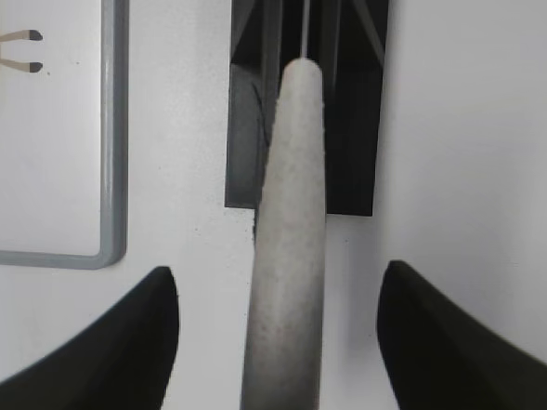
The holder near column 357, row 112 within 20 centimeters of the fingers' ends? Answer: yes
